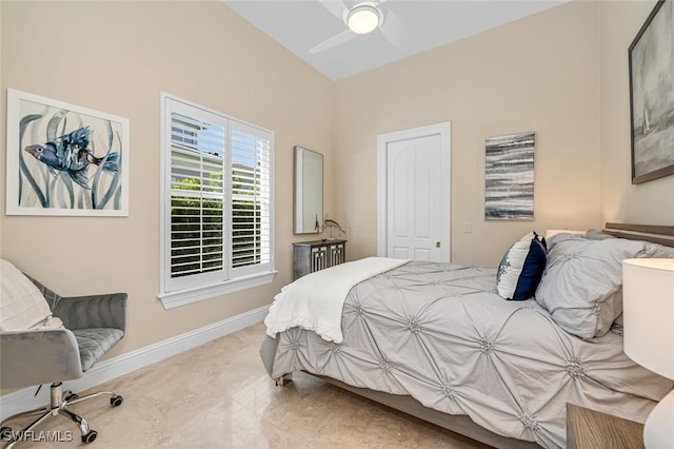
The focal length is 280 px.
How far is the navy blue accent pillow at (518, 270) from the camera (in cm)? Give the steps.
Edge pixels: (536, 232), (508, 300)
True size ≈ 39.9 cm
Size in the image = √((536 - 508)² + (300 - 232)²) = 74 px
Depth = focal length × true size / size in the image = 280 × 39.9 / 74 = 151.0 cm
